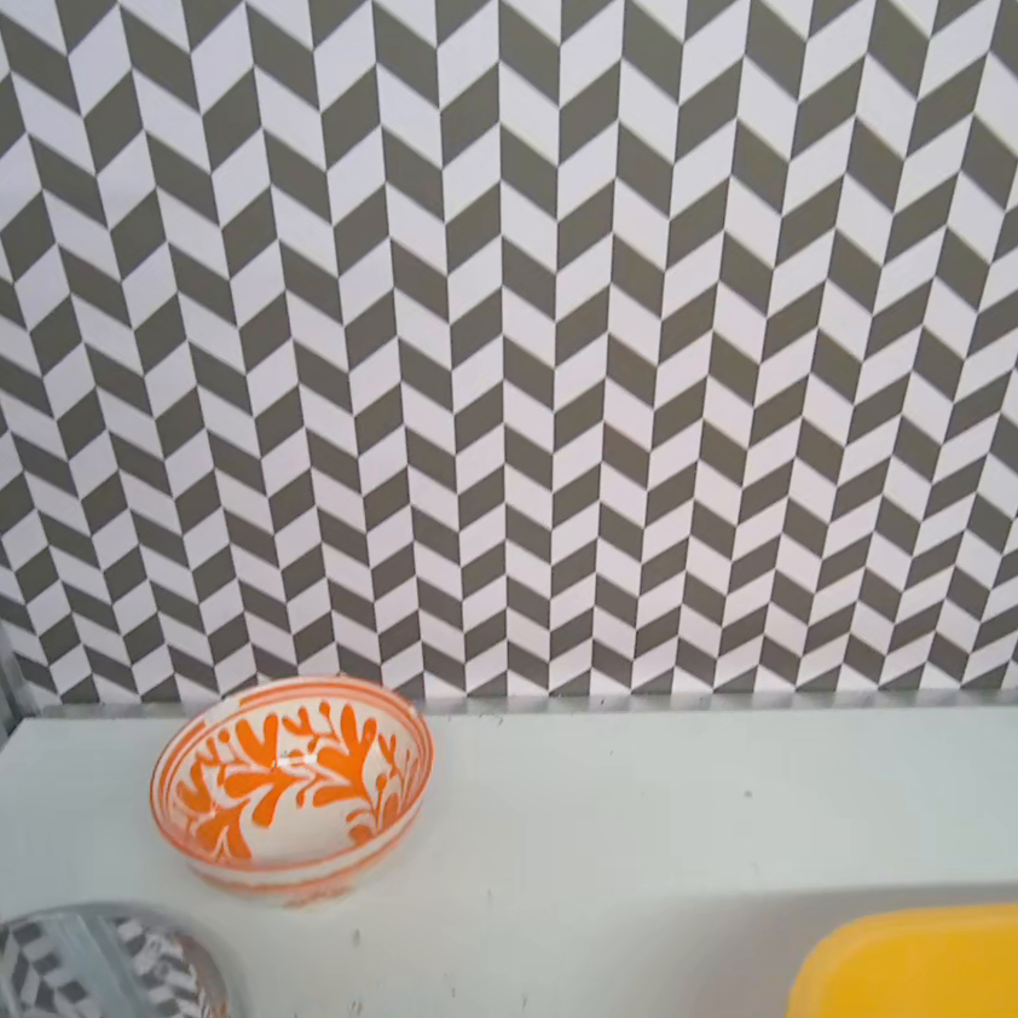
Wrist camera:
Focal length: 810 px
Determine the physical width of the small orange-patterned bowl.
11.2 cm
